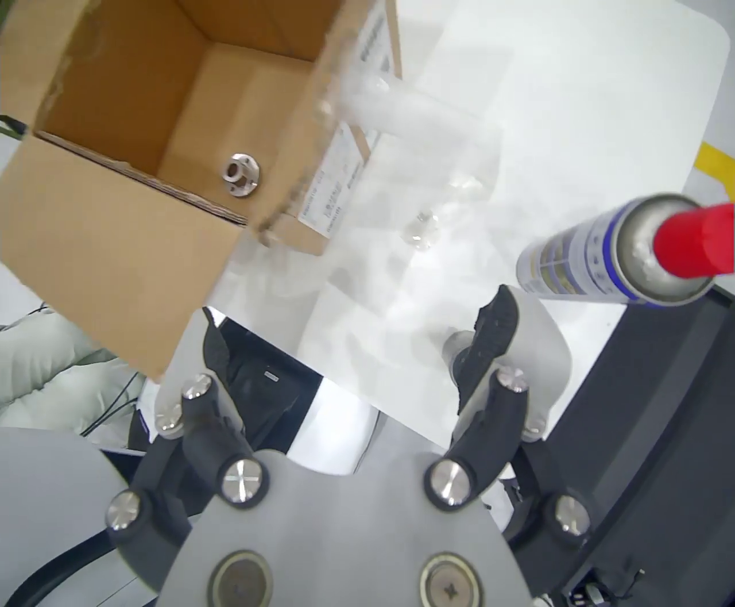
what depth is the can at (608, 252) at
Approximately 150 mm.
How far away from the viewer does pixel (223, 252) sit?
The depth is 193 mm.
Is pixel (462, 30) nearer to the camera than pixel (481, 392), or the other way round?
The nearer one is pixel (481, 392).
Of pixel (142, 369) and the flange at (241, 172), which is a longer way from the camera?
The more distant is the flange at (241, 172).
